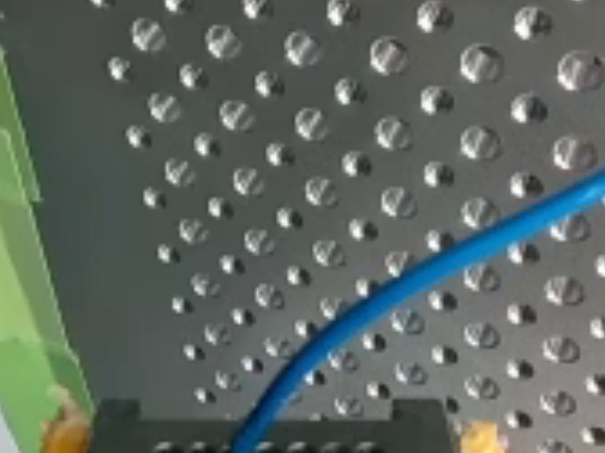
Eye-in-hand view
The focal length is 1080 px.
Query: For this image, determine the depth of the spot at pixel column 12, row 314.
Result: 35.7 cm.
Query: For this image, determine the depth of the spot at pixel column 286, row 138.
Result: 26.6 cm.
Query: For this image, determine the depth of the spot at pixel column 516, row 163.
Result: 24.7 cm.
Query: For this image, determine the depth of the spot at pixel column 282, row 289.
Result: 30.1 cm.
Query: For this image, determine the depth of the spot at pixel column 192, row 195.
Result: 29.1 cm.
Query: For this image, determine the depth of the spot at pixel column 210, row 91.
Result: 26.5 cm.
